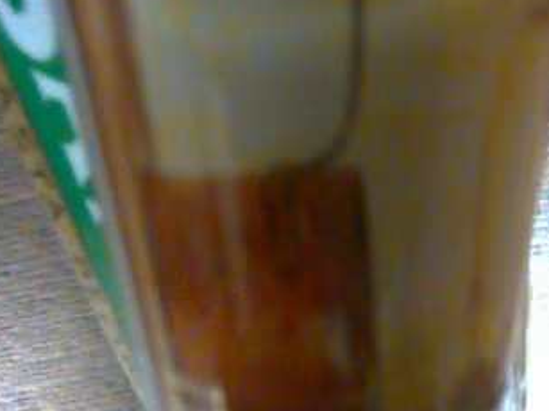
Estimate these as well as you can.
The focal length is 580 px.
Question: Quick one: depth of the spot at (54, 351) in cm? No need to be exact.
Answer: 11

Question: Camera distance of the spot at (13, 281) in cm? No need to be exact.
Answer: 10

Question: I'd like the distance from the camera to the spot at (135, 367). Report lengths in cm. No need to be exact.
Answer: 11

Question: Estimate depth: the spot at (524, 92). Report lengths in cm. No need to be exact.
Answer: 9

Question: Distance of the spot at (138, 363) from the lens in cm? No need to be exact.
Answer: 11

